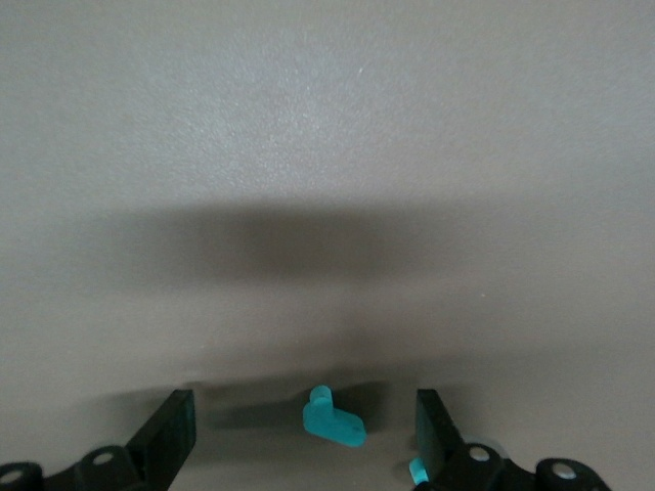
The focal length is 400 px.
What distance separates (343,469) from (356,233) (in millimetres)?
99

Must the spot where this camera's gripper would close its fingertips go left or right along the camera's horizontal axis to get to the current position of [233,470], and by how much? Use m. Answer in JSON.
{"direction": "left", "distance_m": 0.029}

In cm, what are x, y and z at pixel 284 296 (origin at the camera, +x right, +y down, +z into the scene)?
(-1.8, 1.8, 15.1)

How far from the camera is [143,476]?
0.105 meters

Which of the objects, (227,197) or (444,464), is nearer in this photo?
(444,464)

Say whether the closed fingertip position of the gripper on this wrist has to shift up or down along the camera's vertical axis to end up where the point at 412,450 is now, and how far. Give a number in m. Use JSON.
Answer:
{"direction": "down", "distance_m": 0.022}

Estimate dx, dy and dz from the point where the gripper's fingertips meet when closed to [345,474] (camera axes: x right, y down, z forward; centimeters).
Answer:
(1.6, 3.2, 0.1)

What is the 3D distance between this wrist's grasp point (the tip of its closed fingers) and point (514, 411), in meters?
0.088

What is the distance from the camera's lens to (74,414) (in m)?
0.152

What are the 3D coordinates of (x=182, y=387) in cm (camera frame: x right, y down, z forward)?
(-5.8, 5.3, 15.3)

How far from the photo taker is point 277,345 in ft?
0.505

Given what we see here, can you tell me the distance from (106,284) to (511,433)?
174 mm

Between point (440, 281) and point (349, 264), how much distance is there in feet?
0.120

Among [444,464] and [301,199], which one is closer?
[444,464]

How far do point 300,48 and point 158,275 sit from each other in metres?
0.096

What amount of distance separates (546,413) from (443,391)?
47mm

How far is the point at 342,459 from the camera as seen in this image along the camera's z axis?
164 millimetres

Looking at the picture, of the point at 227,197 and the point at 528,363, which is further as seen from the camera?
the point at 528,363

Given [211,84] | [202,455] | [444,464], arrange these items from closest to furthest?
[444,464], [211,84], [202,455]

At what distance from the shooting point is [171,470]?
0.424 feet

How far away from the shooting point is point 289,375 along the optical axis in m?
0.156

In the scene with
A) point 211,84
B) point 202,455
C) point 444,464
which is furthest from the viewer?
point 202,455

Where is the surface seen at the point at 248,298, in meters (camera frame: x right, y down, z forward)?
(-0.031, 0.018, 0.150)

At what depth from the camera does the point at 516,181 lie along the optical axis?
151 mm

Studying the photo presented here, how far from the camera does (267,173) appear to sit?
5.64 inches

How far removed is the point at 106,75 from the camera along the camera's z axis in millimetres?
134

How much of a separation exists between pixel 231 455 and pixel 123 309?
7.3 cm
